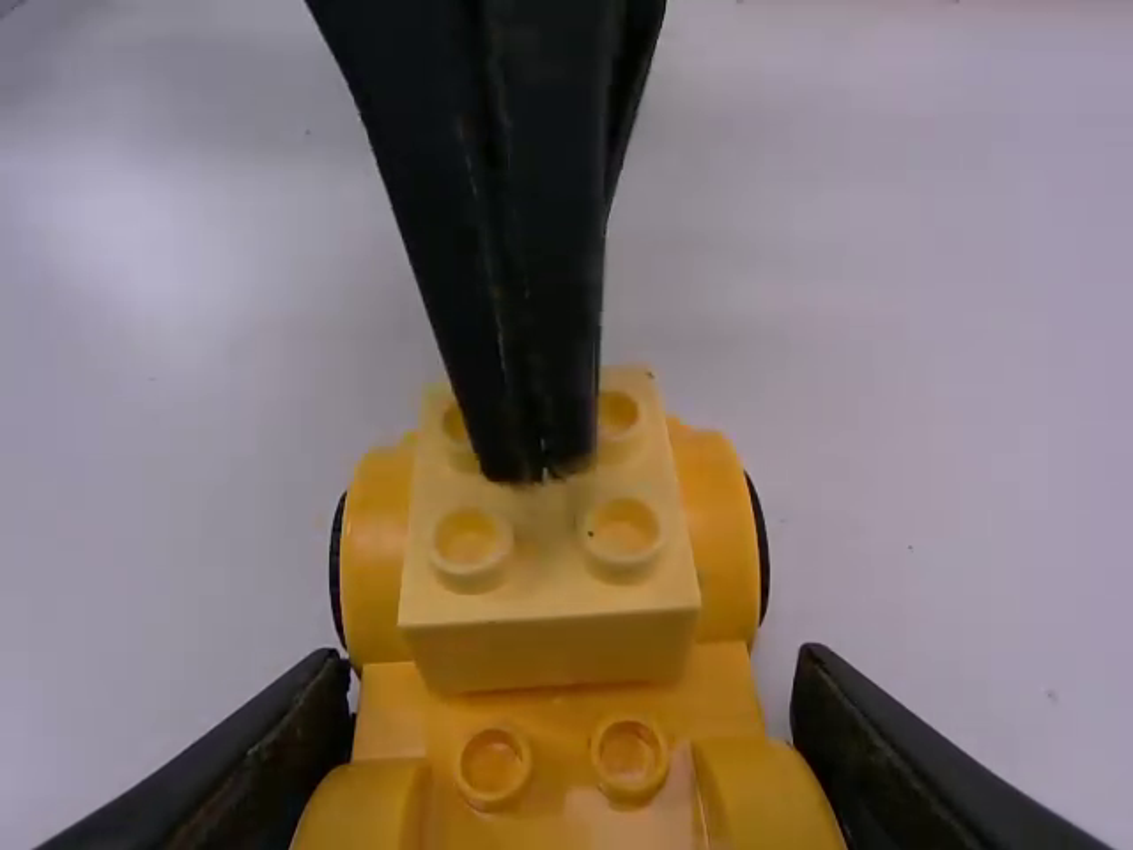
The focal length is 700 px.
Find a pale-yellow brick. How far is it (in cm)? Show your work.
Pixel: (558, 652)
Edge pixels: (408, 537), (685, 522)
Size in the image = sqrt((685 - 408)^2 + (537 - 522)^2) = 277 px
True size: about 3.2 cm
Depth = focal length * true size / size in the image = 700 * 3.2 / 277 = 8.1 cm
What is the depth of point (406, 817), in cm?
7.2
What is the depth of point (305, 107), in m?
0.238
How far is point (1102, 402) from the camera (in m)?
0.149
